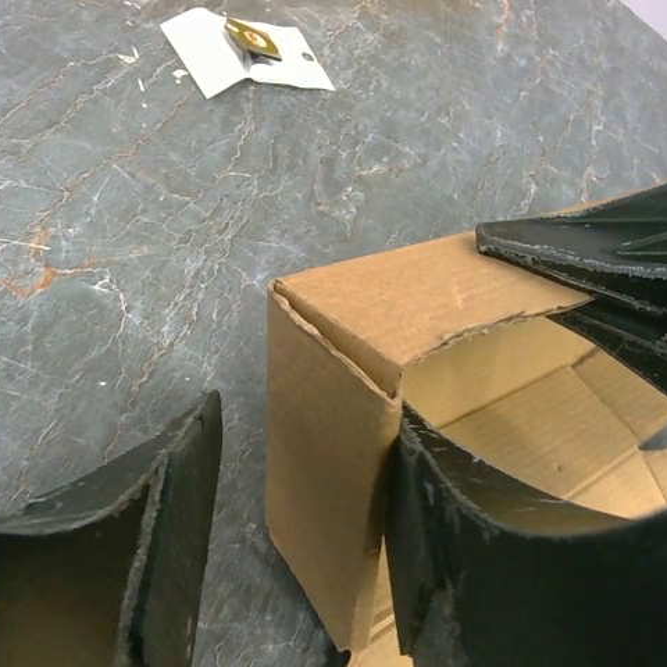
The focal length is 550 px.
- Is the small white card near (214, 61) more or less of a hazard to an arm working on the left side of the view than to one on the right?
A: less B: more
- B: more
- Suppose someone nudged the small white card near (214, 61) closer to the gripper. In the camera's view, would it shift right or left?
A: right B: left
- A: right
